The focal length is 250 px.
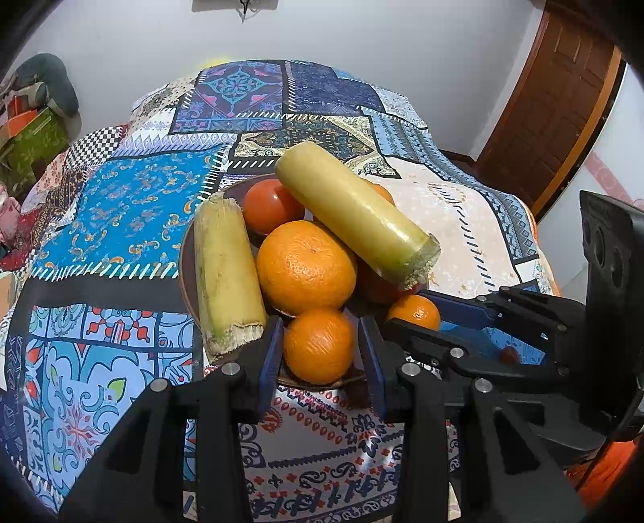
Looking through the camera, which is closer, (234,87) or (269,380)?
(269,380)

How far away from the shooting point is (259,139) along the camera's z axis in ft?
1.127

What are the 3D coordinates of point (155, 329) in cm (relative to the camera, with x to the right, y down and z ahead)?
(-10.9, 4.6, 13.0)

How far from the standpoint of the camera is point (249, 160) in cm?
27.7

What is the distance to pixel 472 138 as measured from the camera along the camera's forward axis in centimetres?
171.2

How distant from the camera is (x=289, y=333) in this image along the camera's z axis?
11.9 centimetres

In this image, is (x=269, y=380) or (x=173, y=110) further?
(x=173, y=110)

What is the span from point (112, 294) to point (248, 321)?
12.6cm

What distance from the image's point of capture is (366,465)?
103 mm

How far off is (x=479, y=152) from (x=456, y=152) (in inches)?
9.37

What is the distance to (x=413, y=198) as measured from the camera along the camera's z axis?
0.270 meters

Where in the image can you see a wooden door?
(555, 100)

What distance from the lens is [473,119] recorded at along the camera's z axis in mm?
1530

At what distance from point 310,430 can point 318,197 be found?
0.133 m

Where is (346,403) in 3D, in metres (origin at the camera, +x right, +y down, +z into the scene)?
(0.014, 0.086, 0.130)

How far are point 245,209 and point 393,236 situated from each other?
110 mm

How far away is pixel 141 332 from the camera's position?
0.413ft

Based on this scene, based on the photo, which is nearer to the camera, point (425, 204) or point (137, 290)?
point (137, 290)

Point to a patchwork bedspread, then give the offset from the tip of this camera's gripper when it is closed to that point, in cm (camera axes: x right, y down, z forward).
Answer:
(120, 217), offset (-19.3, -7.5, 4.5)
